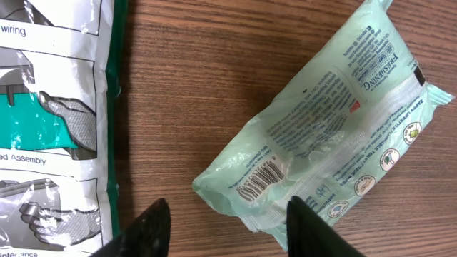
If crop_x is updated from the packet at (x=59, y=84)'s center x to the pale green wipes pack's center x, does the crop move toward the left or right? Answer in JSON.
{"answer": "right"}

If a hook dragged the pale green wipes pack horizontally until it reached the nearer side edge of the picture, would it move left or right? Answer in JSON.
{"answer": "right"}

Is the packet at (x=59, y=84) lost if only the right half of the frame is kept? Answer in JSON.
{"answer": "yes"}

